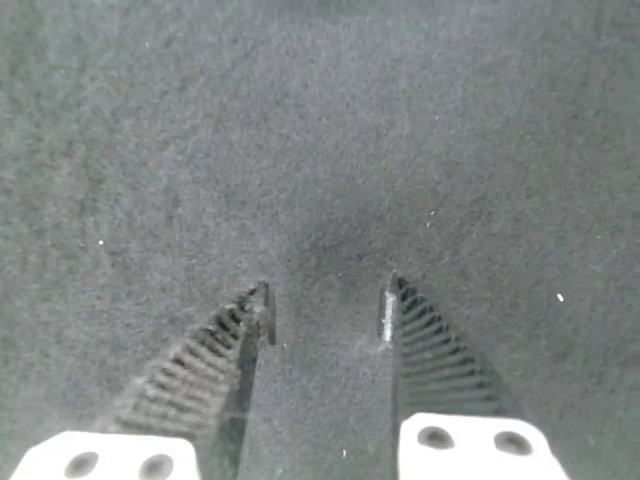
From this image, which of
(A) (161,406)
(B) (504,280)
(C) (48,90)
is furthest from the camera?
(B) (504,280)

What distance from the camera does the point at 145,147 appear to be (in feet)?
0.400

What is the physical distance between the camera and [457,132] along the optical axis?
0.126 meters

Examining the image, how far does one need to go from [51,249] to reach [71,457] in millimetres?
73

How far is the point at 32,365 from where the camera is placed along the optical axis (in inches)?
5.32

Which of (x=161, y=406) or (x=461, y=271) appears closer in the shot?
(x=161, y=406)

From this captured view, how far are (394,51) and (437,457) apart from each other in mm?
96

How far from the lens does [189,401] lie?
3.40 inches

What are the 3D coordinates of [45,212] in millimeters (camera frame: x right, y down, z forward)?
(-73, -6, 124)

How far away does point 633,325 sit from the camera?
144 millimetres

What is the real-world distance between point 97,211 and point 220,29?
2.31 inches

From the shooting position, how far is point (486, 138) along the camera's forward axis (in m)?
0.127

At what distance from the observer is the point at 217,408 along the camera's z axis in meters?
0.085

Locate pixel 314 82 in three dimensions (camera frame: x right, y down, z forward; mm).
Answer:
(0, -40, 120)

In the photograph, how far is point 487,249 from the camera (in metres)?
0.135

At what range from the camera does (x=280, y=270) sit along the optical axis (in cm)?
13.2

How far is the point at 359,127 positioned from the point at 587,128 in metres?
0.064

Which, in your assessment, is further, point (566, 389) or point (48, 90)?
point (566, 389)

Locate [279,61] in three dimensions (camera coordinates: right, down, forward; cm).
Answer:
(-0.9, -4.5, 11.9)

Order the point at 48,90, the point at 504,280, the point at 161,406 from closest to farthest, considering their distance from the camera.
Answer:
the point at 161,406 → the point at 48,90 → the point at 504,280

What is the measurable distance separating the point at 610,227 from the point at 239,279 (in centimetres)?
11.1

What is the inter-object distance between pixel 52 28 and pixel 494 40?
0.371ft

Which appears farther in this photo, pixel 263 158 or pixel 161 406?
pixel 263 158
